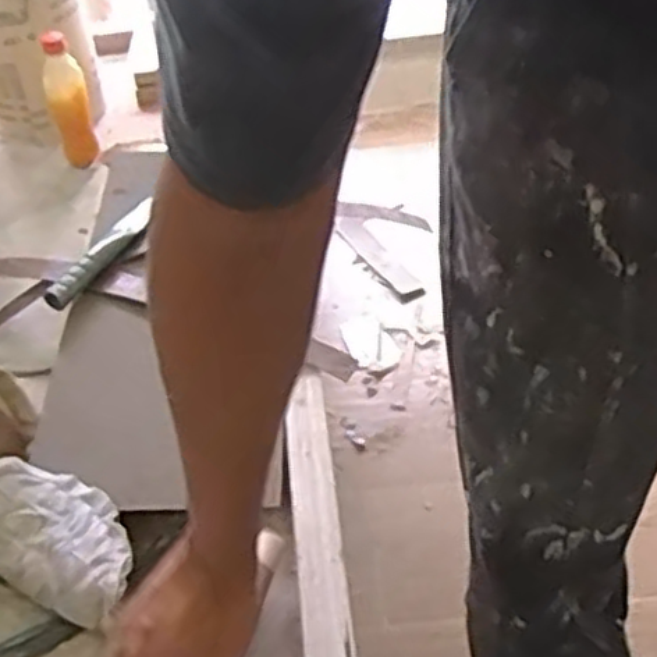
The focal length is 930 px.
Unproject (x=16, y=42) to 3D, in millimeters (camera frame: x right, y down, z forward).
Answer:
(-397, -364, 1150)

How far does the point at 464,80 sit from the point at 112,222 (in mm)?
575

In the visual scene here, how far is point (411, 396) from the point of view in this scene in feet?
4.39

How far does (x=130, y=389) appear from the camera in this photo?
822 millimetres

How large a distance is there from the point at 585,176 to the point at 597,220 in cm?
2.7

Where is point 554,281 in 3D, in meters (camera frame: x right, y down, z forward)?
(0.126, -0.027, 0.526)

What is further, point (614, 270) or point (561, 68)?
point (614, 270)

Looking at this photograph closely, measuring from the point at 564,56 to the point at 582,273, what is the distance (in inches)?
4.78

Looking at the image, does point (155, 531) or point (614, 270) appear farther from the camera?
point (155, 531)

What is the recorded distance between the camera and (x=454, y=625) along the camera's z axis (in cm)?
105.8

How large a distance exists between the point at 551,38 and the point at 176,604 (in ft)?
1.25

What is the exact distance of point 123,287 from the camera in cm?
90.6

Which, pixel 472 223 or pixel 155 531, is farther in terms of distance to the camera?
pixel 155 531

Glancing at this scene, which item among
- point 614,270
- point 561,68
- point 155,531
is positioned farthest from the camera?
point 155,531

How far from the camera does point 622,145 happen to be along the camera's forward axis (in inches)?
19.26

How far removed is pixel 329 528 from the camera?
725 millimetres

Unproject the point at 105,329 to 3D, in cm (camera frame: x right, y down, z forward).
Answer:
(-21.2, 0.0, 87.3)

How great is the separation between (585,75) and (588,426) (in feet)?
0.71

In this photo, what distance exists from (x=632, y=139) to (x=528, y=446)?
19.6 centimetres

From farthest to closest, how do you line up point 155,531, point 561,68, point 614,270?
point 155,531, point 614,270, point 561,68

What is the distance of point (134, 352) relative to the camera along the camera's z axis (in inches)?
33.28

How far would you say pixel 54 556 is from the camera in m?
0.70

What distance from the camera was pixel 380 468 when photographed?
126.5 cm
